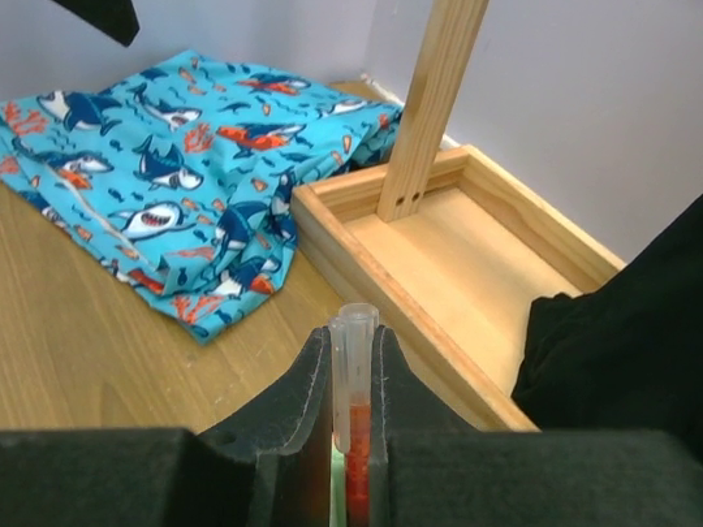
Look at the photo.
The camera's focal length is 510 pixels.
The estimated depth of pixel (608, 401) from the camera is 31.9 cm.
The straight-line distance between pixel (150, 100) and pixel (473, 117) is 39.1 cm.
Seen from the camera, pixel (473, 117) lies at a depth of 66.1 cm.
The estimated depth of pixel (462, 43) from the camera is 41.2 cm.
